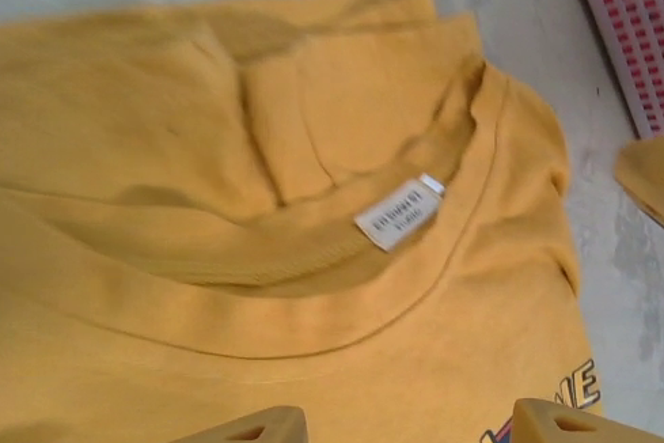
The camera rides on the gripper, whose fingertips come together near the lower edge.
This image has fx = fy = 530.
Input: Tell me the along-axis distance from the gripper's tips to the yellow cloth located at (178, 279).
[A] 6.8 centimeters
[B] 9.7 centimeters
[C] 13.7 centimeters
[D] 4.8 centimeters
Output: [D]
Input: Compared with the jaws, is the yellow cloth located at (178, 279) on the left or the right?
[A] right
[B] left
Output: [B]
